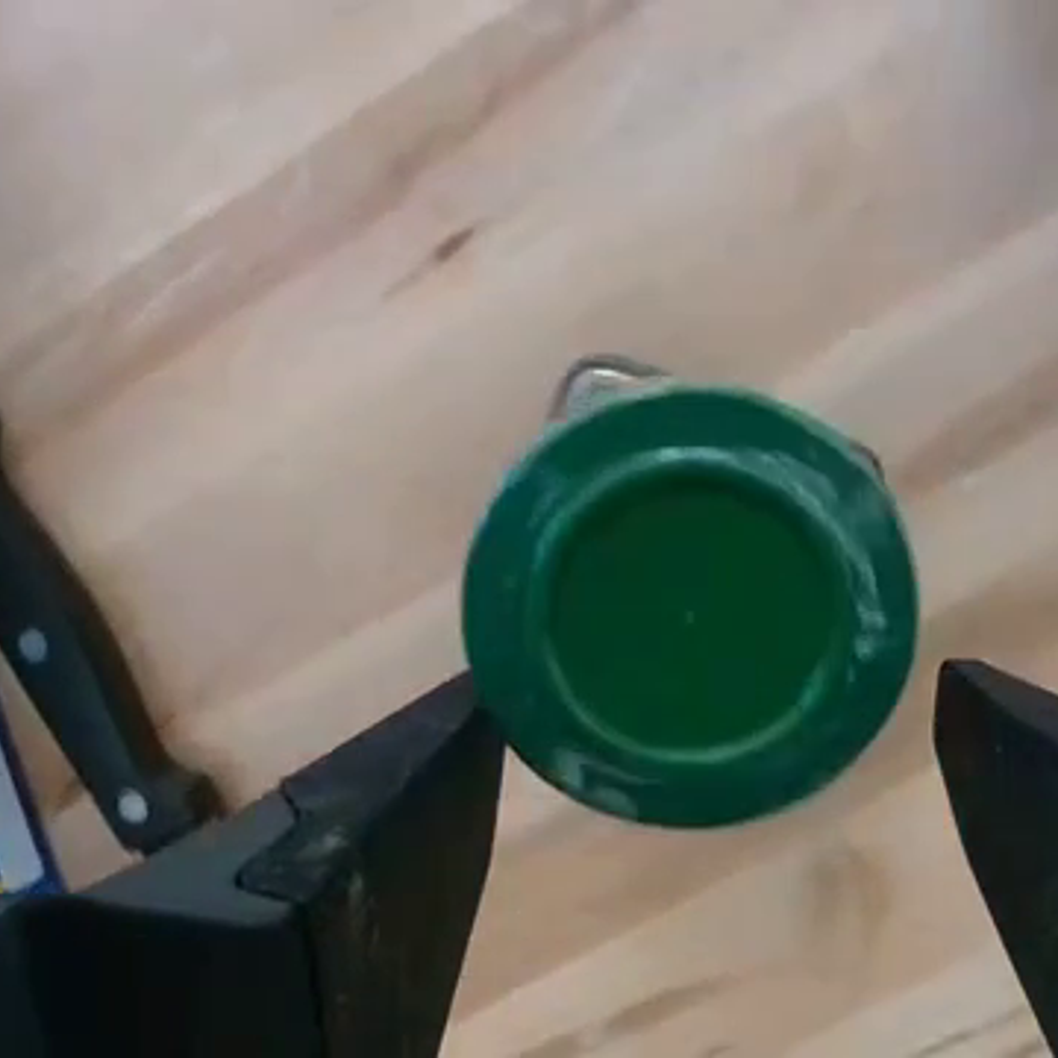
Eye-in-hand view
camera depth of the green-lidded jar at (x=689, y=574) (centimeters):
8.8
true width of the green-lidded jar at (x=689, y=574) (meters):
0.042
